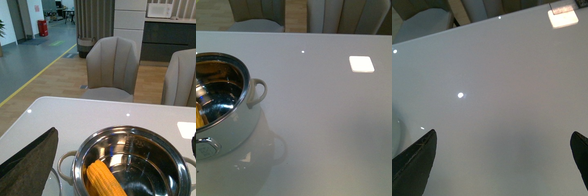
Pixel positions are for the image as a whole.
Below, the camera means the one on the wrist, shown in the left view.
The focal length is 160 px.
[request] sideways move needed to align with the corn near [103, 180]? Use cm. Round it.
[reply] Left by 2 centimetres.
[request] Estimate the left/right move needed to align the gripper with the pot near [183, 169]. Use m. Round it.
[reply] Right by 0.15 metres.
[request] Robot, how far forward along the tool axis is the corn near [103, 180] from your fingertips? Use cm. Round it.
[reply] Around 13 centimetres.
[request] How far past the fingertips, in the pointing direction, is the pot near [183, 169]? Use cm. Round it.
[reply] Around 14 centimetres.
